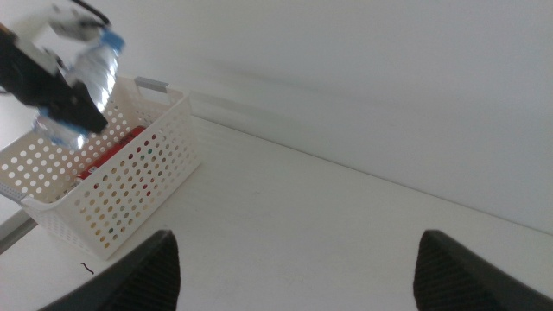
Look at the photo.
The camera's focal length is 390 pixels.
How much should the hand move up or down, in its own frame, to line up with the bottle near (93, 71) in centimeters? Answer: up: 0.6 cm
Is the bottle near (93, 71) further left than the gripper is? Answer yes or no. Answer: yes
From the tips of the fingers, how far forward along the approach axis is the bottle near (93, 71) in centimeters? Answer: 38.0 cm
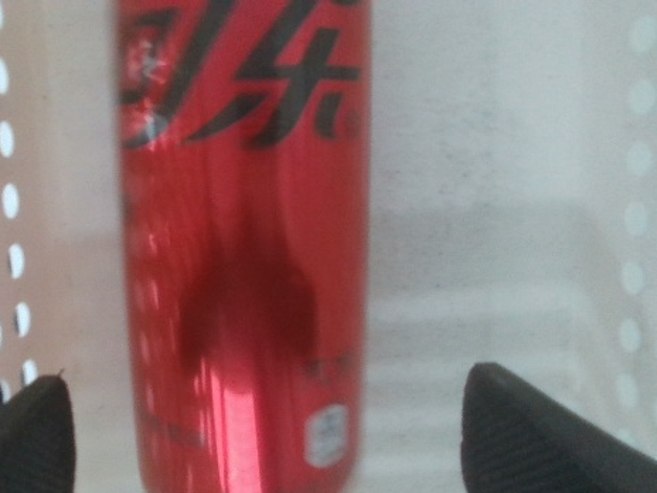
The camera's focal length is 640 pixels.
How much should the hand move up or down, in its own frame, to line up with the red soda can near (245, 255) in centimeters? Answer: up: 1.7 cm
From the tips of the fingers, how far forward along the approach axis is the red soda can near (245, 255) in centimeters? Answer: 3.6 cm
